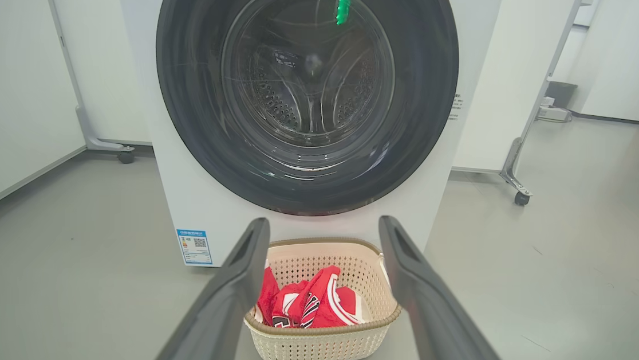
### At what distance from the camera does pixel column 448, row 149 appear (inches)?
21.6 inches

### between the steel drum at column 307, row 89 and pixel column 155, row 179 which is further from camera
pixel column 155, row 179

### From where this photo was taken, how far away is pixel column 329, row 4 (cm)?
47.0 centimetres

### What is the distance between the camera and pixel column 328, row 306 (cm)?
50.5 centimetres

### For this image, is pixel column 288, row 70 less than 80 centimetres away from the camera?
yes

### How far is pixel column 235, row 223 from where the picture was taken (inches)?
25.5 inches

